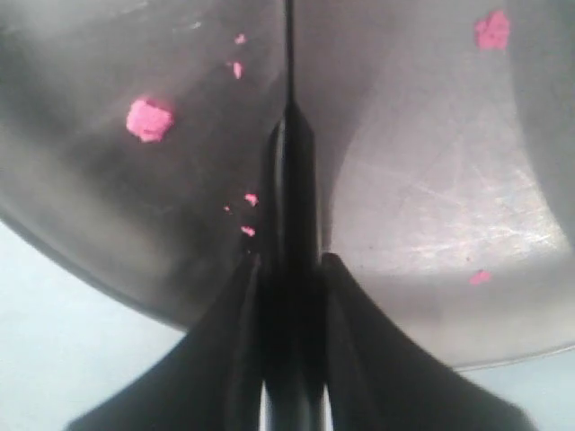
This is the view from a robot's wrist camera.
### From where this photo was taken, how far away is the point at (213, 312) in meters? Number only.
0.094

### From the camera's point of view, is the point at (302, 349) or the point at (105, 331) farther away?
point at (105, 331)

### Do you think the point at (430, 344) or the point at (335, 280) is closer to the camera?
point at (335, 280)

### What is the depth value of the point at (310, 306) in meters? Number only.
0.101

### The point at (305, 375) is how far from the camera in meters? Number only.
0.097

### Find the real distance, not the image one, between the point at (310, 306) and the point at (335, 280). Answer in meters. Number only.
0.012

